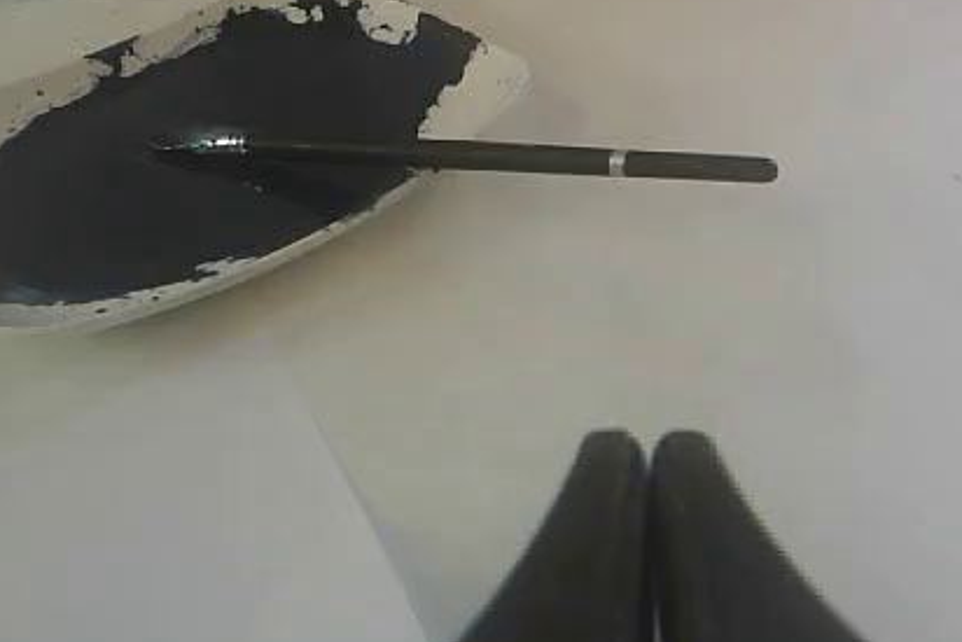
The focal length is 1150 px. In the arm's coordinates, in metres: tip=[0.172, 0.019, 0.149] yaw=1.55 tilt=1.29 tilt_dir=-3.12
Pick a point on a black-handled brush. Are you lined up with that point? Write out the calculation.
Black-handled brush: pixel (493, 159)
Where the gripper would land, going straight down: below the image
Offset right in the image: about -0.067 m
Offset up in the image: about 0.282 m
Image right, in the arm's axes = (cos(yaw), sin(yaw)) = (cos(1.55), sin(1.55)) = (0.021, 1.000)
Image up, in the arm's axes = (-sin(yaw), cos(yaw)) = (-1.000, 0.021)
Move = offset right * image right + offset up * image up = -0.067 * (0.021, 1.000) + 0.282 * (-1.000, 0.021) = (-0.283, -0.061) m
New position = tip + move = (0.172, 0.019) + (-0.283, -0.061) = (-0.111, -0.042) m
Length of the move = sqrt((-0.283)^2 + (-0.061)^2) = 0.289 m
Lined up (within 0.02 m)? 0.289 >= 0.02, so no
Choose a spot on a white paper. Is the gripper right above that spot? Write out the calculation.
White paper: pixel (94, 570)
Where the gripper would land, going straight down: below the image
Offset right in the image: about -0.176 m
Offset up in the image: about 0.132 m
Image right, in the arm's axes = (cos(yaw), sin(yaw)) = (cos(1.55), sin(1.55)) = (0.021, 1.000)
Image up, in the arm's axes = (-sin(yaw), cos(yaw)) = (-1.000, 0.021)
Move = offset right * image right + offset up * image up = -0.176 * (0.021, 1.000) + 0.132 * (-1.000, 0.021) = (-0.136, -0.173) m
New position = tip + move = (0.172, 0.019) + (-0.136, -0.173) = (0.036, -0.154) m
Length of the move = sqrt((-0.136)^2 + (-0.173)^2) = 0.220 m
Lined up (within 0.02 m)? 0.220 >= 0.02, so no
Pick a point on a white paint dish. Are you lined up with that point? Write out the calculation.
White paint dish: pixel (468, 75)
Where the gripper would land, going straight down: below the image
Offset right in the image: about -0.092 m
Offset up in the image: about 0.388 m
Image right, in the arm's axes = (cos(yaw), sin(yaw)) = (cos(1.55), sin(1.55)) = (0.021, 1.000)
Image up, in the arm's axes = (-sin(yaw), cos(yaw)) = (-1.000, 0.021)
Move = offset right * image right + offset up * image up = -0.092 * (0.021, 1.000) + 0.388 * (-1.000, 0.021) = (-0.390, -0.084) m
New position = tip + move = (0.172, 0.019) + (-0.390, -0.084) = (-0.218, -0.065) m
Length of the move = sqrt((-0.390)^2 + (-0.084)^2) = 0.399 m
Lined up (within 0.02 m)? 0.399 >= 0.02, so no
